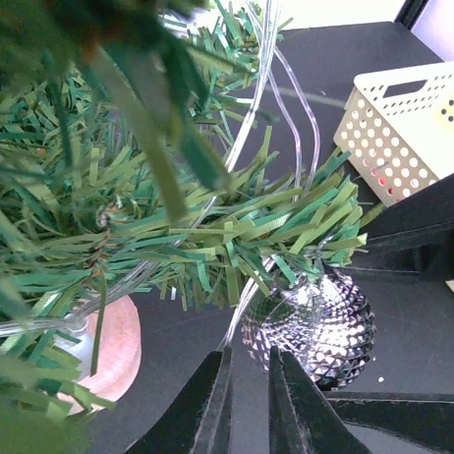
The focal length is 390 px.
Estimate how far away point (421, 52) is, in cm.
70.2
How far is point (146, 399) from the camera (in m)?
0.272
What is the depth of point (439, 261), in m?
0.150
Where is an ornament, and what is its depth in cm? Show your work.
Position in the image: (319, 319)
Edge pixels: (293, 287), (331, 389)
Size in pixels = √((331 - 293)² + (389 - 287)²) = 109 px
Actual size ≈ 3.6 cm
Distance from the camera = focal length × actual size / size in pixels = 390 × 3.6 / 109 = 12.9 cm
